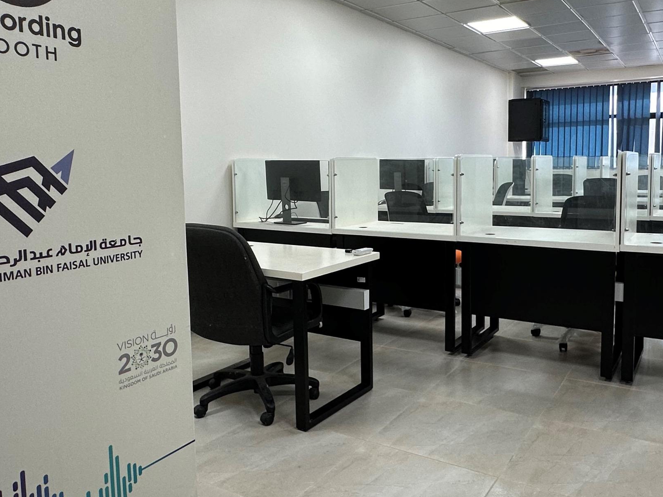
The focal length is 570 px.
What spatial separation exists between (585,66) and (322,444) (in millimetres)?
9149

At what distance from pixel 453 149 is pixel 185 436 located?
7.64 m

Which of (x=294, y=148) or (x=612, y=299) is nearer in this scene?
(x=612, y=299)

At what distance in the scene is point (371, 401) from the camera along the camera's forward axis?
122 inches

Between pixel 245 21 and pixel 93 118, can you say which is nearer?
pixel 93 118

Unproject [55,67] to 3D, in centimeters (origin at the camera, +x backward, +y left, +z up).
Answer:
(-138, 66, 44)

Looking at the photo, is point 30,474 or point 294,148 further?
point 294,148

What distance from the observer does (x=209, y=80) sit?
15.6 feet

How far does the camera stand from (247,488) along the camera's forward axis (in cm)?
231

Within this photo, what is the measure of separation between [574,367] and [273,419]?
6.11ft

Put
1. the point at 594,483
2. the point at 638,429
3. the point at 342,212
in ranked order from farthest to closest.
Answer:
the point at 342,212 > the point at 638,429 > the point at 594,483

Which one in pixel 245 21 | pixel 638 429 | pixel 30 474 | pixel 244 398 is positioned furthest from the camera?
pixel 245 21

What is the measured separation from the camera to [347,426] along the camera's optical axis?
2804 mm

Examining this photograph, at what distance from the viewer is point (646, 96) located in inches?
380

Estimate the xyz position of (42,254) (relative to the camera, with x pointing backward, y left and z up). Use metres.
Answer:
(-1.40, 0.68, -0.01)

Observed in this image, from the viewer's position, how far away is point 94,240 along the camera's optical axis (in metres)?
1.51

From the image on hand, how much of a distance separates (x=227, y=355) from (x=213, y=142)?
1.90 m

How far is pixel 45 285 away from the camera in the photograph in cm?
141

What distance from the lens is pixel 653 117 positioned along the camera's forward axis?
9672mm

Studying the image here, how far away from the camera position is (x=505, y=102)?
34.3ft

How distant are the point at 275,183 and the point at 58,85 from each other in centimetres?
323

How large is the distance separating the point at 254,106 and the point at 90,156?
3.89 meters

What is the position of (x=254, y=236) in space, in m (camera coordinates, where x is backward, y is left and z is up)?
(-4.93, 0.64, 0.11)
